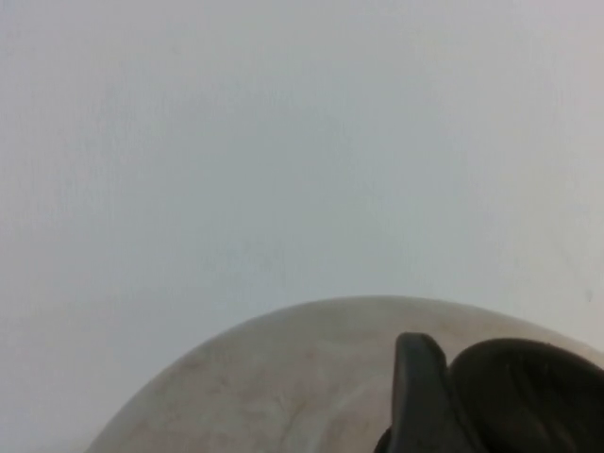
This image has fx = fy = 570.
- distance from camera to the point at column 427, row 401 (centimetres): 8.5
- distance from camera to the point at column 452, row 436 (centimetres): 7.6
- distance camera to the point at column 425, row 411 (centimetres): 8.2
- the point at column 450, row 399 distance to camera (centimetres): 8.5
- depth diff the point at column 304, row 168 - the point at column 435, row 412 (centimetres): 22.4
